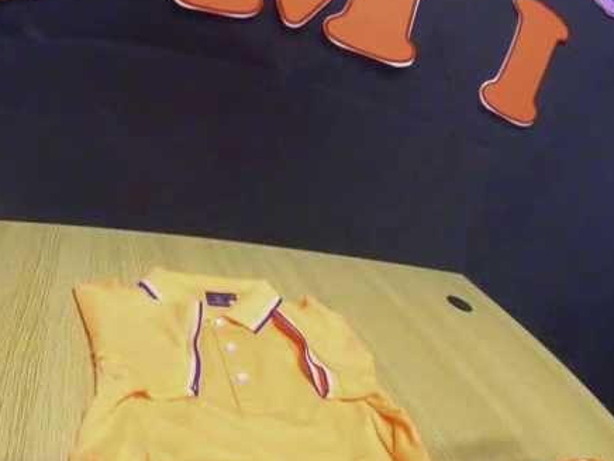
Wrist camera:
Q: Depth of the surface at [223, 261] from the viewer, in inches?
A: 25.7
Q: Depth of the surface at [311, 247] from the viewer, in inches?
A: 31.2
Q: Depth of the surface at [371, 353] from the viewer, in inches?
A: 20.9
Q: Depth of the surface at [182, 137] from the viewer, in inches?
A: 24.6
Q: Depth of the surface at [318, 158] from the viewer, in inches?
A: 28.1
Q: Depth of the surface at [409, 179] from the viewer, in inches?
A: 30.8
